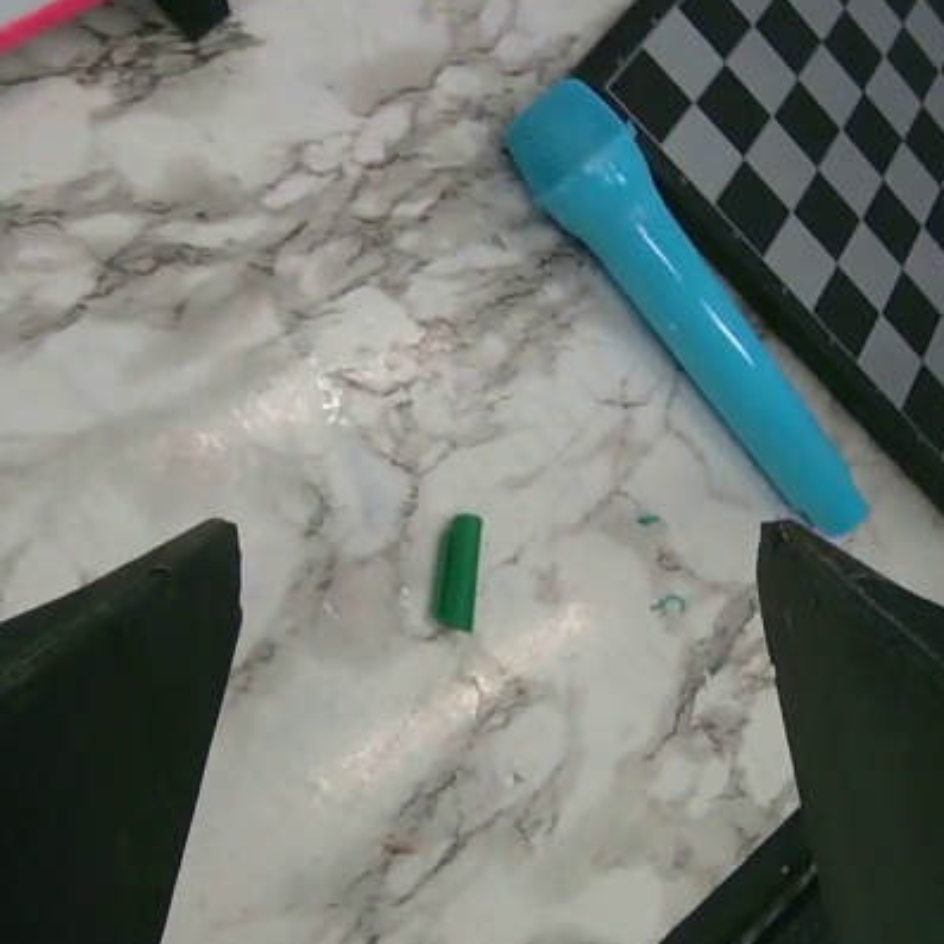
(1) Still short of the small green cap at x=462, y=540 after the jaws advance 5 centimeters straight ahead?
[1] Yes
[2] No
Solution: [1] Yes
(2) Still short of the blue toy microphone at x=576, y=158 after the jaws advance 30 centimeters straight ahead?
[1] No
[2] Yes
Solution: [1] No
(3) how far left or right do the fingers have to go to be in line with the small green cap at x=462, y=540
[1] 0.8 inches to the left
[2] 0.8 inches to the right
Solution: [1] 0.8 inches to the left
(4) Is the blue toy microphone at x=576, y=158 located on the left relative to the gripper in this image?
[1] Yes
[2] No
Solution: [2] No
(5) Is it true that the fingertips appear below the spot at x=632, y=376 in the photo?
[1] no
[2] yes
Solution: [2] yes
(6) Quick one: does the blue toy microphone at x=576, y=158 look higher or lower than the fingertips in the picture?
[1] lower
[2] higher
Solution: [2] higher
